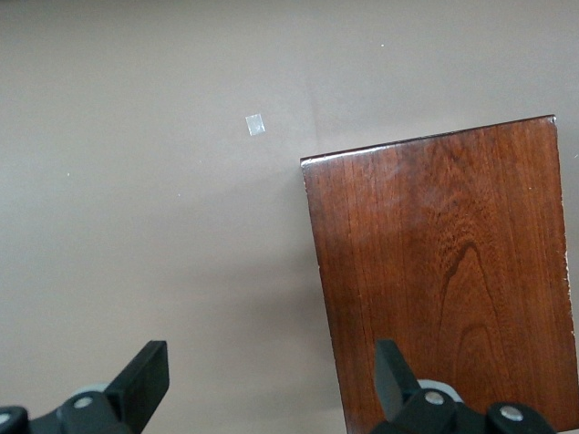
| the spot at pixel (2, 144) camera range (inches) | 22.5 |
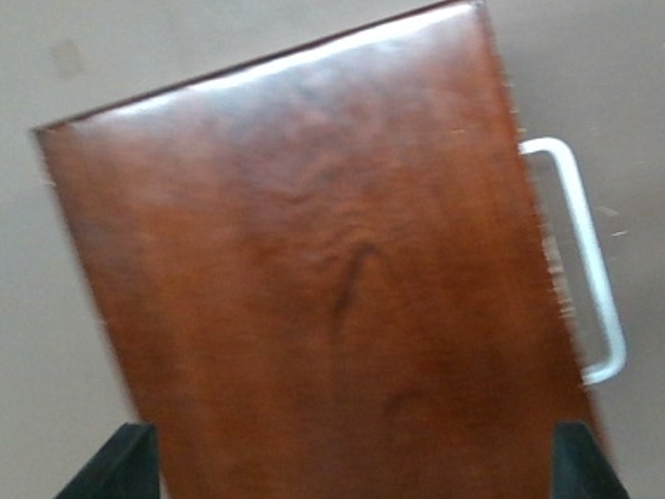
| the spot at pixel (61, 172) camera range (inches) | 15.0 |
